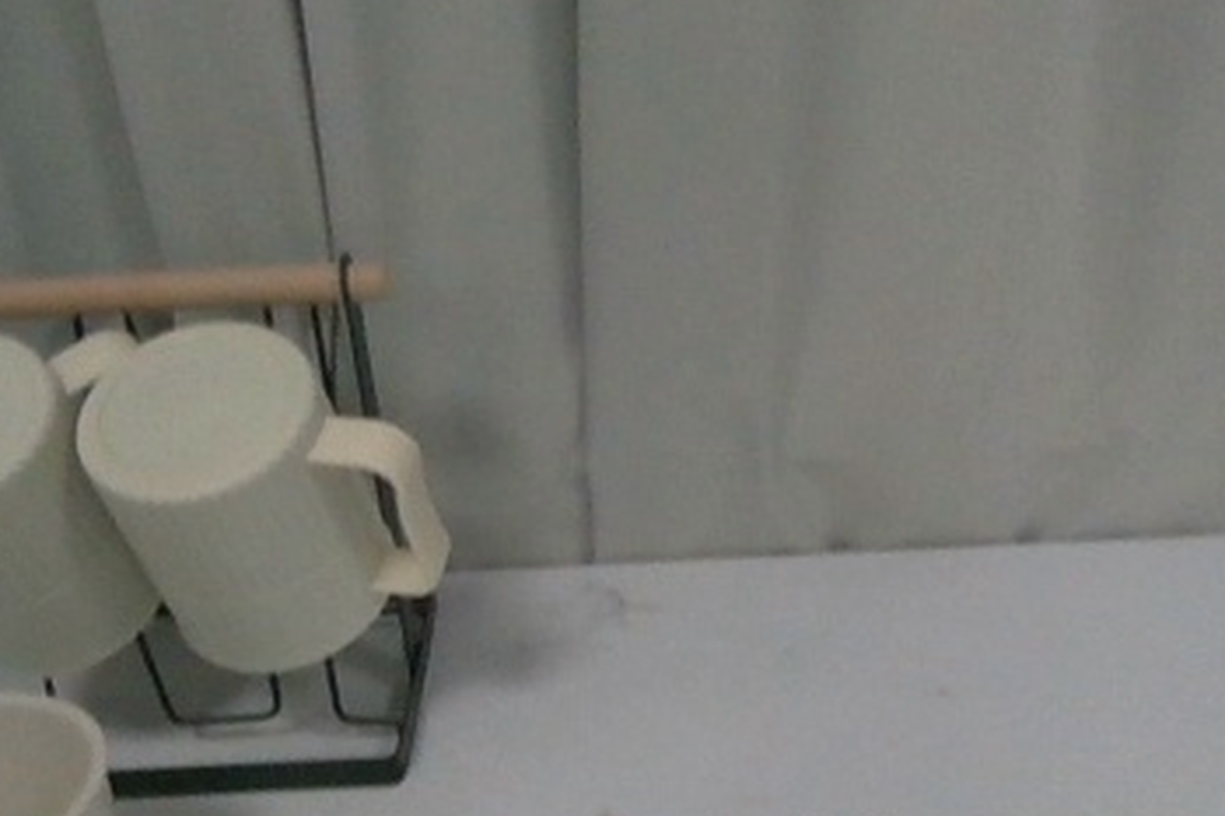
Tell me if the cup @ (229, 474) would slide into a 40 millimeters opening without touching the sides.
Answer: nope
